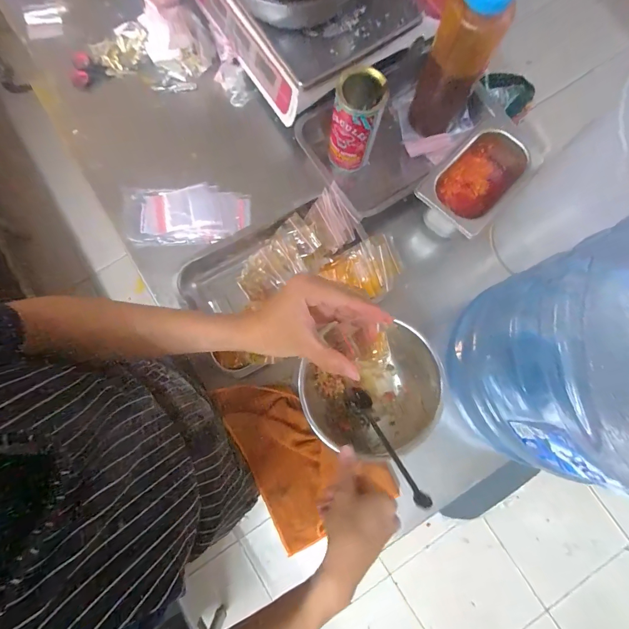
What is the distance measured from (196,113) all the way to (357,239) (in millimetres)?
409

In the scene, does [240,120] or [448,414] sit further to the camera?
[240,120]

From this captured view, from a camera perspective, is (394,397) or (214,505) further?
(394,397)

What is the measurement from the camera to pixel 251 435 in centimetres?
52.3

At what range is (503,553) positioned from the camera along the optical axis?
135.1 cm

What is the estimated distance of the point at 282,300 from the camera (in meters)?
0.308

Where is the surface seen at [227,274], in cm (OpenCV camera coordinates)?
(-14.4, -6.7, 57.9)

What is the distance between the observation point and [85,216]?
4.162ft

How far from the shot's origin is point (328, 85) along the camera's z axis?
21.65 inches

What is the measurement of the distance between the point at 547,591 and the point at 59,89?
197.3cm

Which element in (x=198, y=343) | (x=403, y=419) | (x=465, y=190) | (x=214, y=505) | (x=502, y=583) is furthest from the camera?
(x=502, y=583)

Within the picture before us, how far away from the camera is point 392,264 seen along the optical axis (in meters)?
0.531

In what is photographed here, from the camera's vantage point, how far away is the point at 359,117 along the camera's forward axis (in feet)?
1.602

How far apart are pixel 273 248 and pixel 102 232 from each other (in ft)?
3.499

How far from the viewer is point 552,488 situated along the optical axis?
1316 millimetres

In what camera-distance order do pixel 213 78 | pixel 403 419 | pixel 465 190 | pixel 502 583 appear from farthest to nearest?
1. pixel 502 583
2. pixel 213 78
3. pixel 465 190
4. pixel 403 419

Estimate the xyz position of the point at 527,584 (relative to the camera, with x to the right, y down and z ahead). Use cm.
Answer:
(76.5, 97.0, 125.8)

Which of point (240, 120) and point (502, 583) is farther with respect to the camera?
point (502, 583)

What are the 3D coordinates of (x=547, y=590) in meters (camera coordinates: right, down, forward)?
(0.809, 0.960, 1.220)

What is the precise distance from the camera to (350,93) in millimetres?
494

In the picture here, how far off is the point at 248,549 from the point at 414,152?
1379 mm

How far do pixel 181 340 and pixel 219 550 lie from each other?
1.287 m

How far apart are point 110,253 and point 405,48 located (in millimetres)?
1223
